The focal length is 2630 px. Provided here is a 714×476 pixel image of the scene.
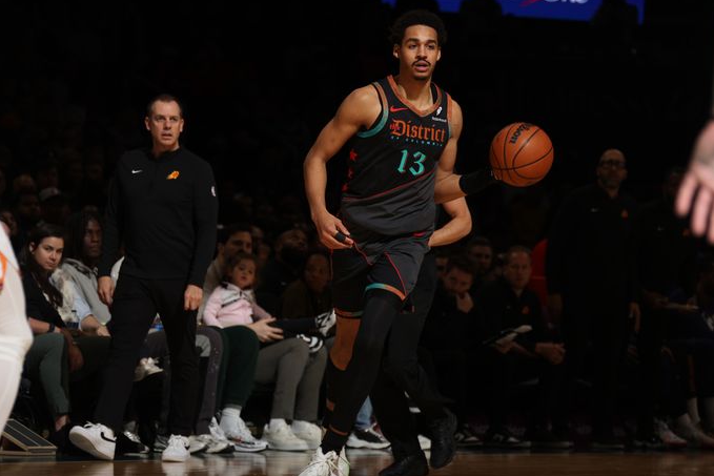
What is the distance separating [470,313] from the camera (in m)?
16.9

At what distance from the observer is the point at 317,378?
51.4 feet

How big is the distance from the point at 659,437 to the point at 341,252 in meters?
7.08

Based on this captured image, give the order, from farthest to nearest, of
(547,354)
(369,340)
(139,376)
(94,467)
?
(547,354)
(139,376)
(94,467)
(369,340)

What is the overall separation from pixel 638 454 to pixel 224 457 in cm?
295

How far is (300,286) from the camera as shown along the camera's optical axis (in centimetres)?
1609

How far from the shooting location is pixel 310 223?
20.8 m

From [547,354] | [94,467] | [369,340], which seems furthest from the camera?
[547,354]

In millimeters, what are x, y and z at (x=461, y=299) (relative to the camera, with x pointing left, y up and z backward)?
(-668, -398, -16872)

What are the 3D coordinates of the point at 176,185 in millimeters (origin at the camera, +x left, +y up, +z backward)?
(904, 263, -13160)

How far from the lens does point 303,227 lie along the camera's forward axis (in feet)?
58.1

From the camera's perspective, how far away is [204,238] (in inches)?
519

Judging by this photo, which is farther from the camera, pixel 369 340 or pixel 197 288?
pixel 197 288

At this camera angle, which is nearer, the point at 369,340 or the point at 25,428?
the point at 369,340

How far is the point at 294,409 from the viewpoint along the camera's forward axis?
1577 cm

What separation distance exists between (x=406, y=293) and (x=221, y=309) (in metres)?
5.26

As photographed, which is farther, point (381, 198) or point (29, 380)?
point (29, 380)

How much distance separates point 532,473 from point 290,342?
333 cm

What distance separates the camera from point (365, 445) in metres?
15.6

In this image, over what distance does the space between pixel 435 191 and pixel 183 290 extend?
2436 mm

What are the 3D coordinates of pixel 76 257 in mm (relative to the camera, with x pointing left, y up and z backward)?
(1605, -114, -15053)

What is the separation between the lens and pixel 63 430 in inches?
514

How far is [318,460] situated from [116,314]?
3.42 meters
